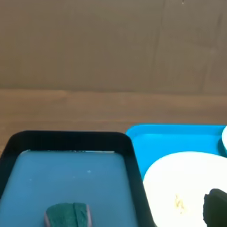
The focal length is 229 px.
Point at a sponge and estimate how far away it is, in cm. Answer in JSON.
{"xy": [68, 223], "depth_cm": 23.8}
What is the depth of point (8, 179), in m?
0.32
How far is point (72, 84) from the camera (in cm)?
62.2
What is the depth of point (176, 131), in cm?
44.4
